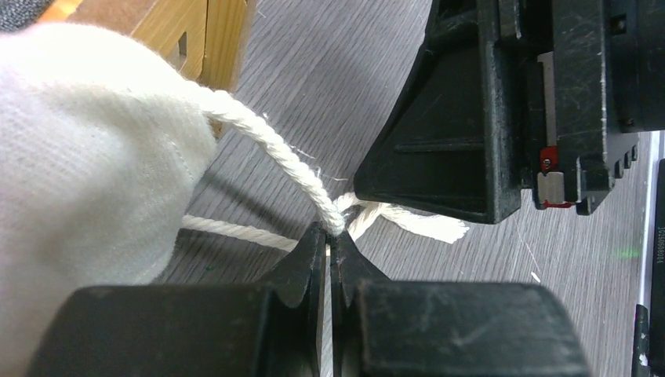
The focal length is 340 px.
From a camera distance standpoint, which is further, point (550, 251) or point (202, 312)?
point (550, 251)

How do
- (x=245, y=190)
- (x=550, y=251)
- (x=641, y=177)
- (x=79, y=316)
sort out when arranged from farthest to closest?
(x=641, y=177)
(x=550, y=251)
(x=245, y=190)
(x=79, y=316)

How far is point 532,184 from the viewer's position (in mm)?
110

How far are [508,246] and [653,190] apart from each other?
19.6 cm

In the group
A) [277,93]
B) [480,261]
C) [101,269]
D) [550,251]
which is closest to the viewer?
[101,269]

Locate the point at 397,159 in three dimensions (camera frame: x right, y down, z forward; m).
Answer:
(0.027, -0.013, 0.142)

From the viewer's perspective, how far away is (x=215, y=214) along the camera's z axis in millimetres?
152

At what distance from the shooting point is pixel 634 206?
0.28 m

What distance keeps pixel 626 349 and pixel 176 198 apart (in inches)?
11.97

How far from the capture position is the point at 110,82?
53 mm

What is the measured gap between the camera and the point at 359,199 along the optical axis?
17.6 cm

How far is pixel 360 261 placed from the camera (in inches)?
3.88

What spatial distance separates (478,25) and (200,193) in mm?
125

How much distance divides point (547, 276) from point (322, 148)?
17.2 centimetres

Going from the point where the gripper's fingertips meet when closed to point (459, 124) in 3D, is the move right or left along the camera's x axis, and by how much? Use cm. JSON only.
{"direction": "right", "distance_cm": 4.7}

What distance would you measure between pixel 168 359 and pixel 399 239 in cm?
16.4

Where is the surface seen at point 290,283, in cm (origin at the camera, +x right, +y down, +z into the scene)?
(-1.0, 2.2, 8.2)

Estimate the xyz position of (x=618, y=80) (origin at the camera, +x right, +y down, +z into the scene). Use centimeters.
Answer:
(7.5, -2.9, 8.8)

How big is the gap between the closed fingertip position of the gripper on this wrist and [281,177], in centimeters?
3.9

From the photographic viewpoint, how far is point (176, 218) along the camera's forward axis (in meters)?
0.08

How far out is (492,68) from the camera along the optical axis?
0.09 m

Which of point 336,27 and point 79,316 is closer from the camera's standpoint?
point 79,316

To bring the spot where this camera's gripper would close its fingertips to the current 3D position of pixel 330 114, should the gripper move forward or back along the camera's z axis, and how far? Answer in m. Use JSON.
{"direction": "forward", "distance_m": 0.041}

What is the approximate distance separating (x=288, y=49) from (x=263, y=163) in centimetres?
7.1

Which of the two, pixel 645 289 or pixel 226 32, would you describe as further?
pixel 645 289

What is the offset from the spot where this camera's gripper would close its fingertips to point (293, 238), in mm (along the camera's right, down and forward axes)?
(-16, 5, 14)

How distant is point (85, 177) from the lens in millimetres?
50
